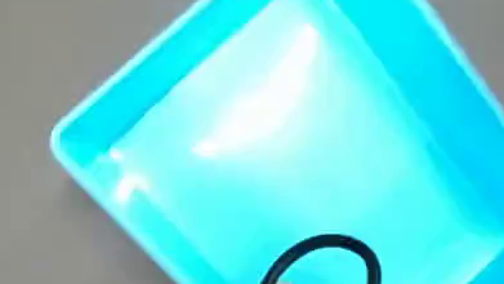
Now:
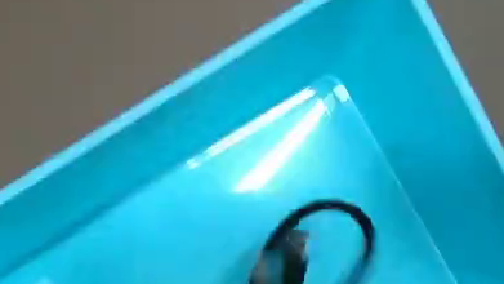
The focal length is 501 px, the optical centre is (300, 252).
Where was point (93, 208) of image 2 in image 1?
[176, 80]
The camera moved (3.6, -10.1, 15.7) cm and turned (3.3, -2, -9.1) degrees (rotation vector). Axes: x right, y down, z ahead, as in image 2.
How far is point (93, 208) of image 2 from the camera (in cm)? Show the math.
In image 1: (176, 80)
Lens distortion: small
Without the rotation = (176, 80) rotated by (-3.3, 2, 9.1) degrees = (222, 97)
Disparity in x = 222 - 93 = 129 px
Pixels from centre = 222 - 300 = -78 px
Depth = (focal length × move right - pixels from centre × move ahead) / disparity = (501 × 3.6 - (-78) × 15.7) / 129 = (1803.6 - (-1224.6)) / 129 = 3028.2 / 129 = 23.5 cm
